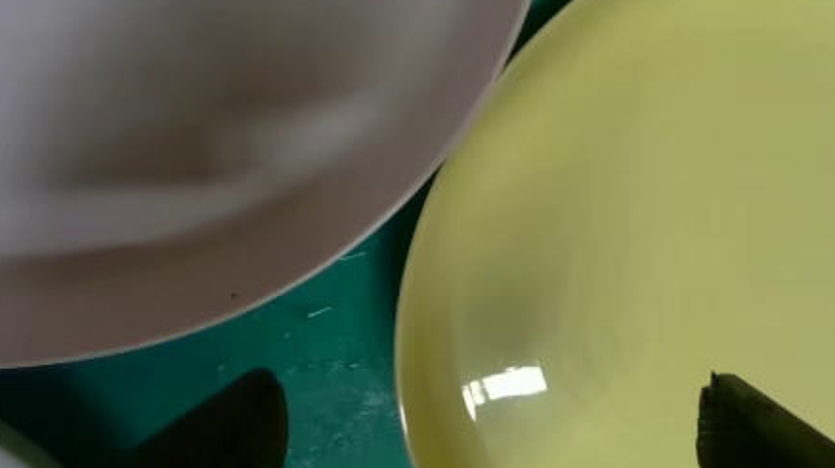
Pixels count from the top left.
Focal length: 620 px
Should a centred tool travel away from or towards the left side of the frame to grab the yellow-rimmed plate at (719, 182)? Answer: Away from
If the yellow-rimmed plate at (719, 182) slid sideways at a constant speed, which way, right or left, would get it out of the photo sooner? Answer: Right
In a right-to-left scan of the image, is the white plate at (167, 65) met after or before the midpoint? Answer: After
